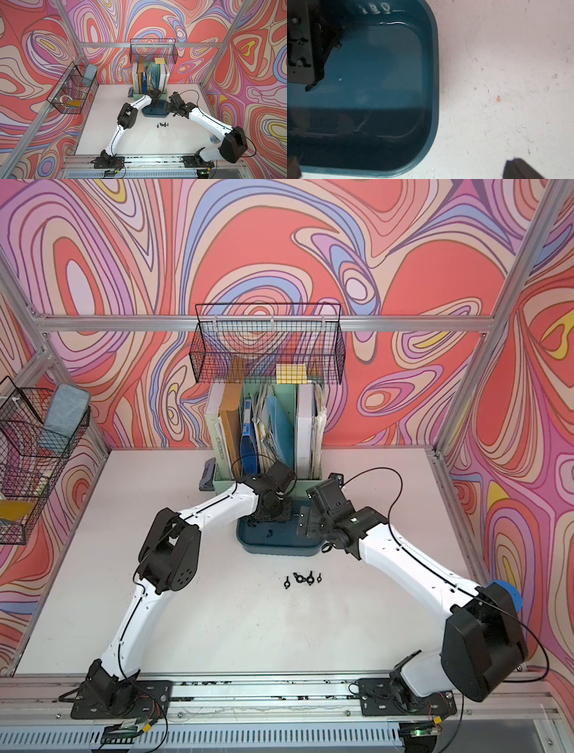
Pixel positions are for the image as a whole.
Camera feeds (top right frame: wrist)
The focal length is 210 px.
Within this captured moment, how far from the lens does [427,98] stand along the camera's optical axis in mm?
254

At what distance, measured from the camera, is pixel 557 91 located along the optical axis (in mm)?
254

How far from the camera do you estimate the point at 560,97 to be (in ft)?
0.832

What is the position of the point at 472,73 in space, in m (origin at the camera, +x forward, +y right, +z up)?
(0.256, 0.046, 0.019)

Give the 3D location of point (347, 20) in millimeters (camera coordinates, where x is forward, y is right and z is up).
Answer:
(257, -109, 84)

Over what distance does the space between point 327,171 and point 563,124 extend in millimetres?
241

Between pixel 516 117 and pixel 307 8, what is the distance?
23.2cm

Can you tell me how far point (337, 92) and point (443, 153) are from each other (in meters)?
0.143

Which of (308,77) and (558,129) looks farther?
(558,129)

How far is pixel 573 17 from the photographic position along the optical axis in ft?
0.837

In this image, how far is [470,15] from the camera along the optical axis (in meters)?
0.258

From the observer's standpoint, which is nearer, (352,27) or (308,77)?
(308,77)

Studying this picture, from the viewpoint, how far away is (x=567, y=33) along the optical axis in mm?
255

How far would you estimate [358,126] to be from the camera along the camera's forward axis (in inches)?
10.10

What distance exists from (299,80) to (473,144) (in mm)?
188

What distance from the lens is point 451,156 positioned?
25.5 cm

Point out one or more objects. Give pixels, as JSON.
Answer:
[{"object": "box", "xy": [433, 74]}]
